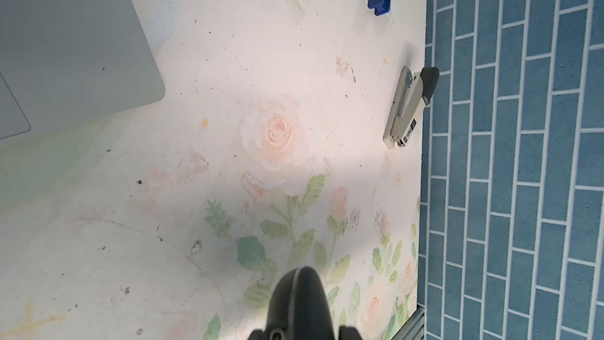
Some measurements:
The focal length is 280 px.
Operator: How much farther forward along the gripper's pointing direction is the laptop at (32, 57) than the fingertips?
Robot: The approach-axis offset between the TCP and the laptop at (32, 57) is 118 millimetres.
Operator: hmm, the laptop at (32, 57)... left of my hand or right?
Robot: The side of the gripper that the laptop at (32, 57) is on is the left.
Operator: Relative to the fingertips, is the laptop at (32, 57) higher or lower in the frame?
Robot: The laptop at (32, 57) is higher in the frame.
